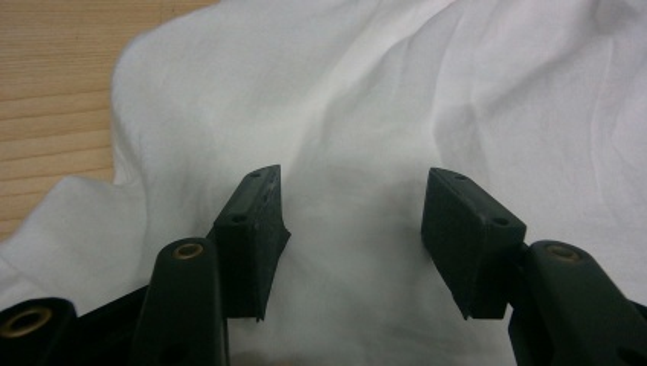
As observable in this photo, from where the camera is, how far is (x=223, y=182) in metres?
0.106

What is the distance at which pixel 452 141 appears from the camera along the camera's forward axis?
4.99 inches

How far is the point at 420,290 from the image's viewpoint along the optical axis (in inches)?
3.82

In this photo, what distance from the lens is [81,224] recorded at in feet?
0.319

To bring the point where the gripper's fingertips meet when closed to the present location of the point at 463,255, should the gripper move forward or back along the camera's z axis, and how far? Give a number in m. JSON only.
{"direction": "back", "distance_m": 0.037}

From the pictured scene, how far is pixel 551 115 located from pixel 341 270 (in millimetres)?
112

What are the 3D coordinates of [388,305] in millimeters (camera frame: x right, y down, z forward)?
(19, 35, 95)

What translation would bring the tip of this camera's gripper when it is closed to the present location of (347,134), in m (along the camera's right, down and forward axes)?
(-0.001, -0.025, 0.008)

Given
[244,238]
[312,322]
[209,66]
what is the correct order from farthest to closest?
[209,66] > [312,322] > [244,238]

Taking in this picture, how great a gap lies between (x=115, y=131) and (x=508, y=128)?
154mm

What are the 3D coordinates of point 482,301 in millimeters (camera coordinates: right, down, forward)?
(35, 26, 72)

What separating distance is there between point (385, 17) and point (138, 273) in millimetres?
157

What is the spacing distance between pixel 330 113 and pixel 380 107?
0.020 m

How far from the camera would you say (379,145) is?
0.120 meters

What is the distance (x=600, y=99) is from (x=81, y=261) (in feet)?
0.671

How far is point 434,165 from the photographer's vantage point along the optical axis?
4.69 inches

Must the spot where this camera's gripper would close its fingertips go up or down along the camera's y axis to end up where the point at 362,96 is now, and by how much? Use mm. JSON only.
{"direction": "up", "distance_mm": 43}

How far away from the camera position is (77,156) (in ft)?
0.399

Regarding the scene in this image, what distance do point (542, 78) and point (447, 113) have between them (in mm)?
57

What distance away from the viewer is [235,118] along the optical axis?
124 mm

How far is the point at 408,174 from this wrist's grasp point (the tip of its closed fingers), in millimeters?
22

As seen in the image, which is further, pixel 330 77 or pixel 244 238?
pixel 330 77

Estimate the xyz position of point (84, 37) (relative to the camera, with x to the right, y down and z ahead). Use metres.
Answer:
(-0.112, -0.068, 0.153)

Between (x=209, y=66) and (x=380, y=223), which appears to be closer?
(x=380, y=223)

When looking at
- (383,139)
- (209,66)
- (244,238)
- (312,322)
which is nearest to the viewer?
(244,238)

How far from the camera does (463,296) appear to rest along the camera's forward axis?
0.076 m
